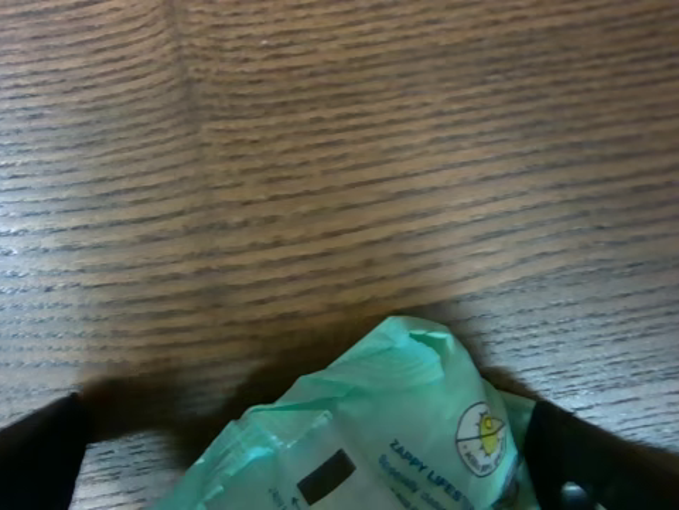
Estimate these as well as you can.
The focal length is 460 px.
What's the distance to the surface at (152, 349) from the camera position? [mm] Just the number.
95
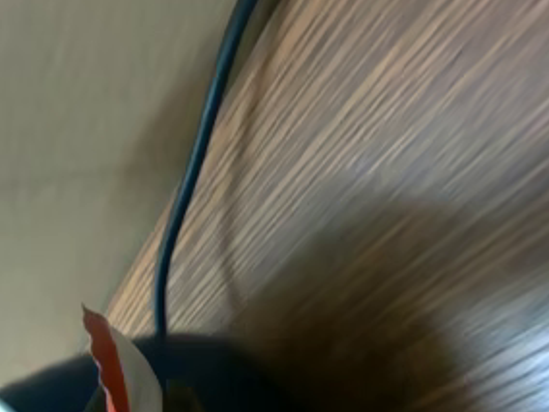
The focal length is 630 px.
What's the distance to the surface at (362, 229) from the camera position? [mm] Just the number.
163
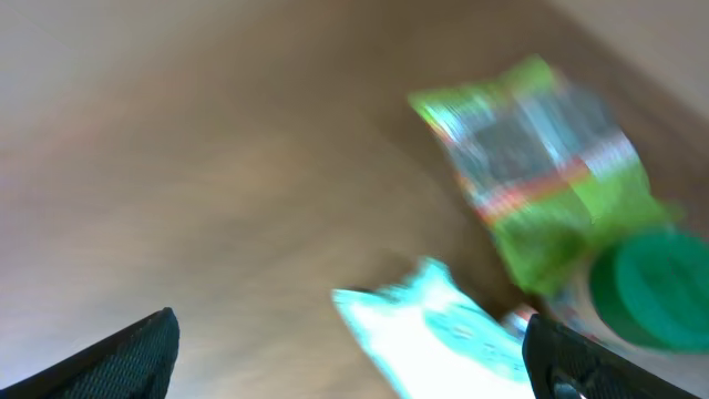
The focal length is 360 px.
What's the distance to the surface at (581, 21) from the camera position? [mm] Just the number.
395
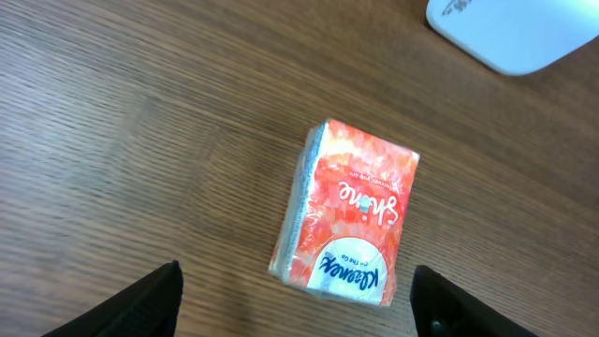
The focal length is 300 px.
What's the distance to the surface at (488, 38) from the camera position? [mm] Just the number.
189
